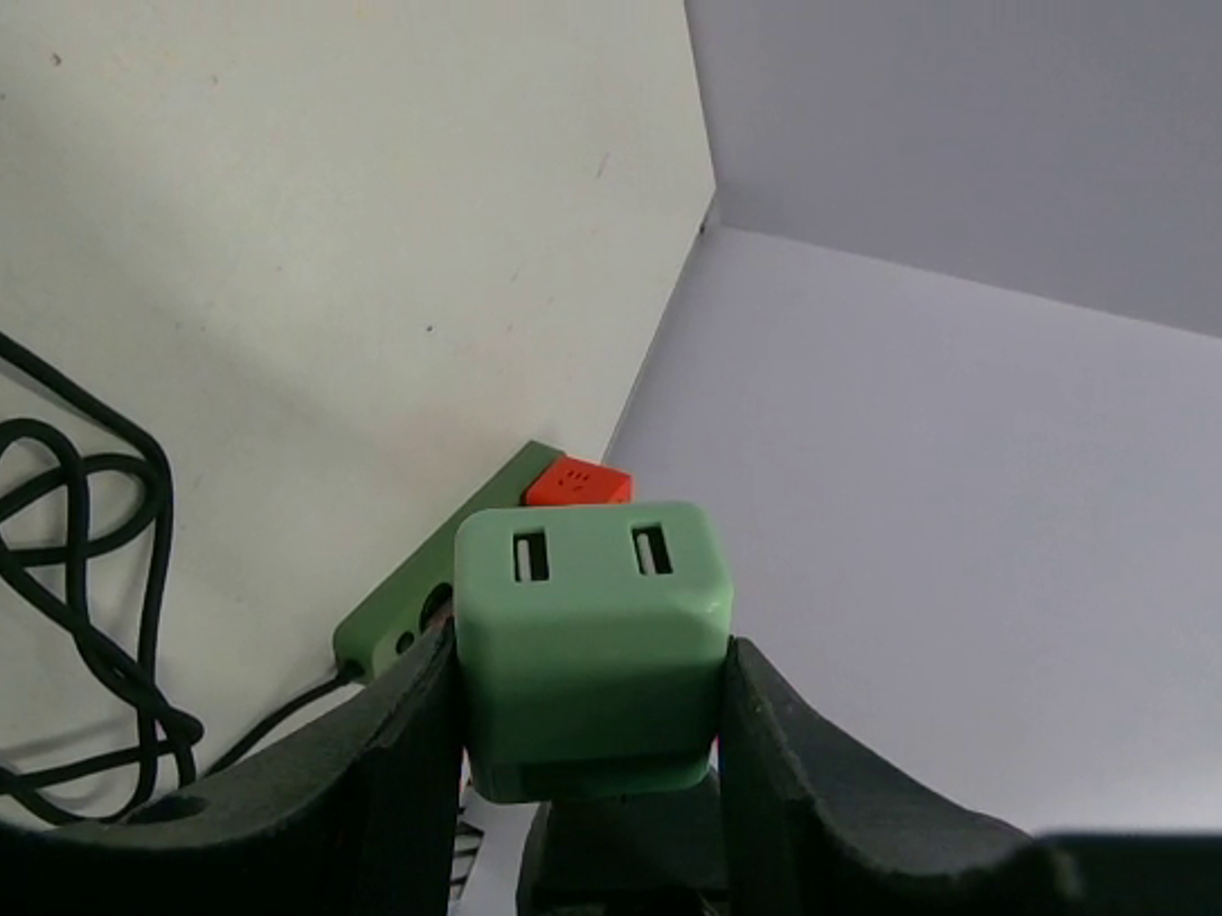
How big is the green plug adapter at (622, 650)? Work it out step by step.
Real size: about 4.0 cm
Endpoints: (459, 658), (729, 646)
Size in pixels = sqrt((729 - 459)^2 + (658 - 646)^2) = 270 px
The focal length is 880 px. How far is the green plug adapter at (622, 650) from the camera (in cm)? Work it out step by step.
Depth = focal length * real size / size in pixels = 880 * 4.0 / 270 = 13.0 cm
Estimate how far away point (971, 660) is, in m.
0.82
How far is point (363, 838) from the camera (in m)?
0.08
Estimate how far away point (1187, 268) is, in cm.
77.0
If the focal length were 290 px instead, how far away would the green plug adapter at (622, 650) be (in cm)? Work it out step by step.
Depth = focal length * real size / size in pixels = 290 * 4.0 / 270 = 4.3 cm
